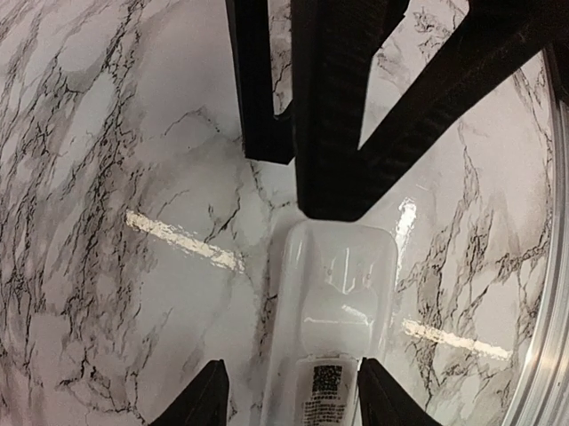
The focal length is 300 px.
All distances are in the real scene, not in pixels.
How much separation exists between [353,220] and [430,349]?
0.110 m

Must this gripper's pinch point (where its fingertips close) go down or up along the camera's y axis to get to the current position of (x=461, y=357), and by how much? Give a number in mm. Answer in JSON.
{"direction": "down", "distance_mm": 21}

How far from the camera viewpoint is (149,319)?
0.122 m

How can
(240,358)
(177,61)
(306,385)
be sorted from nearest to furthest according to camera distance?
(306,385)
(240,358)
(177,61)

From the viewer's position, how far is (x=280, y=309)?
0.377 ft

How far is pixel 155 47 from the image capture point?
0.487 feet

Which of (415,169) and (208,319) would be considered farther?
(415,169)

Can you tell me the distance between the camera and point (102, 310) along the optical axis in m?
0.120

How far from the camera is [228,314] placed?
0.415ft

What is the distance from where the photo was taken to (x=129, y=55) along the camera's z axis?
0.146m

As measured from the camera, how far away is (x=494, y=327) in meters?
0.136

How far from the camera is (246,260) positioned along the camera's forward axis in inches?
5.18

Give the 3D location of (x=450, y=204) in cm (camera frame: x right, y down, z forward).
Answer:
(8.6, -0.8, 14.6)

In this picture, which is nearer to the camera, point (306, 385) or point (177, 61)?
point (306, 385)

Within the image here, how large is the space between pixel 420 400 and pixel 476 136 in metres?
0.156

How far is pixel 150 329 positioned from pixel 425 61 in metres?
0.220

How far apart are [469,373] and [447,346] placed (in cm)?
2.5

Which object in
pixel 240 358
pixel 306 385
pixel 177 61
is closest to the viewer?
pixel 306 385

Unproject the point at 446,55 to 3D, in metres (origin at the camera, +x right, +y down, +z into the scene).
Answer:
(0.034, -0.035, 0.052)

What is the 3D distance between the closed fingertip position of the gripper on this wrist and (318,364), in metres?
0.014

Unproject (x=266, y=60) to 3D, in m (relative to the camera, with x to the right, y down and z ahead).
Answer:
(-0.007, -0.045, 0.078)

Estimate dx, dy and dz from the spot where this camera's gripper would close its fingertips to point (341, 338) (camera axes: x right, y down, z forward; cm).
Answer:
(1.9, -0.7, 1.5)

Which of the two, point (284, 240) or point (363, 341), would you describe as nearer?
point (363, 341)

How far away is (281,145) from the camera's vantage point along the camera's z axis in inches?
3.68

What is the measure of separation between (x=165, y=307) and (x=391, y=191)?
0.121 m

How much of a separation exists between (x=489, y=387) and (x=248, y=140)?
0.596ft

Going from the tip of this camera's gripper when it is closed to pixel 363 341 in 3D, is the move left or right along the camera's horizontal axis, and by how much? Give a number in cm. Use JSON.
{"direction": "right", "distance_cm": 2.7}
